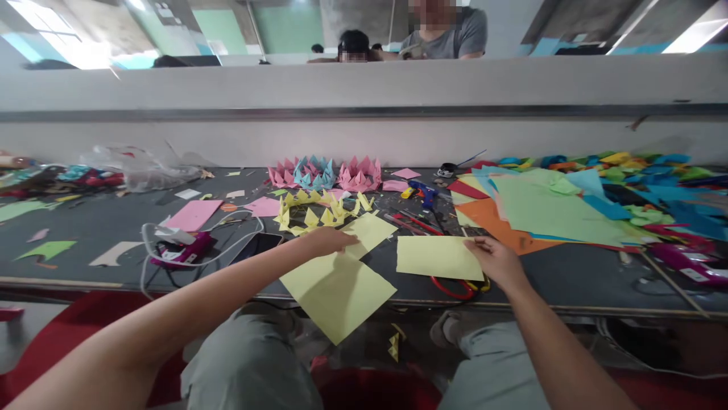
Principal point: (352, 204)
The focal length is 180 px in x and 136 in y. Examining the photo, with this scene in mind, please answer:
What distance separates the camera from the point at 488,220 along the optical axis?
0.48 meters

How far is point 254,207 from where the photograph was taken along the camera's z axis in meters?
0.53

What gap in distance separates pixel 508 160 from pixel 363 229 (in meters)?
0.66

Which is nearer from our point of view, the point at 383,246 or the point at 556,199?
the point at 383,246

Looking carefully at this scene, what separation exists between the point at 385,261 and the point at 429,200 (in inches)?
10.74

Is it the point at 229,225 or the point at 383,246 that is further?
the point at 229,225

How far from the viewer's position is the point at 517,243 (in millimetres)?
423

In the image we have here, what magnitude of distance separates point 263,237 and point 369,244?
0.819ft

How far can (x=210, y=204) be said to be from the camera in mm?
545

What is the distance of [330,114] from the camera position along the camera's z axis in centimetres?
86.9

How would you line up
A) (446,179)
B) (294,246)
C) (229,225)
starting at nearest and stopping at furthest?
(294,246)
(229,225)
(446,179)

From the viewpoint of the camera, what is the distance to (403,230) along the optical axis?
446mm

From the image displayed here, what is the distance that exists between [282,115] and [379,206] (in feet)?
2.51

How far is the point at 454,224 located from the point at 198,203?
0.75 metres

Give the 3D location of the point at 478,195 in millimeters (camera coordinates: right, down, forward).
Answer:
(395, -37, 565)

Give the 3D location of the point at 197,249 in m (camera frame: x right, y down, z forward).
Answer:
(-0.339, 0.132, 0.395)

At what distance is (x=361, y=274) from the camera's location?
1.149 feet

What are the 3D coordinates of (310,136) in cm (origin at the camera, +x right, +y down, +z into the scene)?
(-17.6, -37.7, 75.6)

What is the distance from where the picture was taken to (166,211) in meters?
0.53

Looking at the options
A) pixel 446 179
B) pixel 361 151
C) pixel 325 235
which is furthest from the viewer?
pixel 361 151

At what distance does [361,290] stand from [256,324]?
0.634 ft

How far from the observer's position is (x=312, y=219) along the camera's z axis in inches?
16.79

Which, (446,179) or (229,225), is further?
(446,179)
